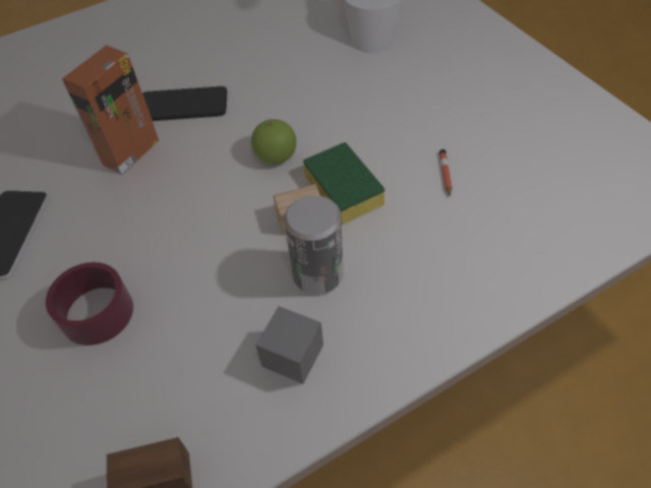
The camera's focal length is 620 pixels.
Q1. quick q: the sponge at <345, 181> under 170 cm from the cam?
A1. Yep.

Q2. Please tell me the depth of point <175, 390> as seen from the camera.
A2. The distance from the camera to point <175, 390> comes out to 71.6 cm.

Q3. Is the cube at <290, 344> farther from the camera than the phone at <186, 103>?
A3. Nope.

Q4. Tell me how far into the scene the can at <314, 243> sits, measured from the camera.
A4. The estimated depth of the can at <314, 243> from the camera is 69.5 cm.

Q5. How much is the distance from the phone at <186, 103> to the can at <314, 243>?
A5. In the real scene, the phone at <186, 103> and the can at <314, 243> are separated by 44.4 cm, point to point.

